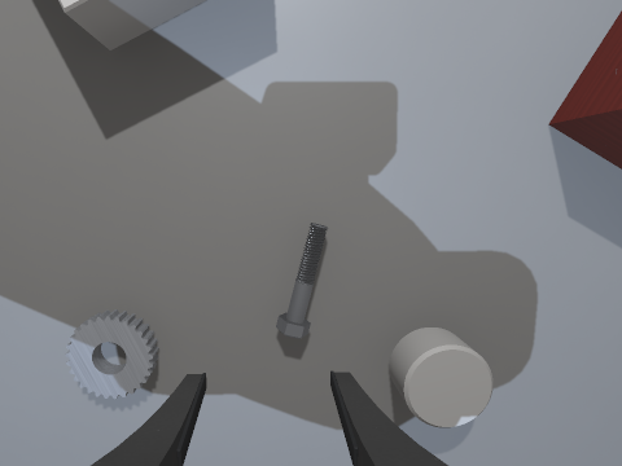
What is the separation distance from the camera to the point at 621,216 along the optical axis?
17.6 cm

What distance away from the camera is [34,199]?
144 mm

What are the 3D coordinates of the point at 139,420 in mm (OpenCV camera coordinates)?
(-81, 88, 163)

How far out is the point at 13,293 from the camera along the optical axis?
5.84 inches

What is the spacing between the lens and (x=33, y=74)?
138mm

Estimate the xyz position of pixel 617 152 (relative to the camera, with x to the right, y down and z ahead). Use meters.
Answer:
(0.120, -0.032, 0.161)

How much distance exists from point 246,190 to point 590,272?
0.512 ft

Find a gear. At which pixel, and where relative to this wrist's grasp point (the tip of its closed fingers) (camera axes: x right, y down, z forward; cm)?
(100, 366), offset (-8.1, 1.7, 4.6)

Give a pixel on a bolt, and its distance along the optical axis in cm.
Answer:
(303, 285), 15.3 cm

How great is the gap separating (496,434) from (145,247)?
18.5 centimetres

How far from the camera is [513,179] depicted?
168 mm

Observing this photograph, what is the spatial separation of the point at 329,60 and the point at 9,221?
0.503 feet

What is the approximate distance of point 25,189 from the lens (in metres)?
0.14

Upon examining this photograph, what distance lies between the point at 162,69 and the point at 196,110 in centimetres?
2.1

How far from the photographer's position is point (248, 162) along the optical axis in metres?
0.15

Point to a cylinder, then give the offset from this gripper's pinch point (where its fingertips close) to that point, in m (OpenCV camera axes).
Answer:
(441, 377), offset (0.064, 0.015, 0.049)

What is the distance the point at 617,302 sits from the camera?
0.18m

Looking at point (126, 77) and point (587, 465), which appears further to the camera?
point (587, 465)
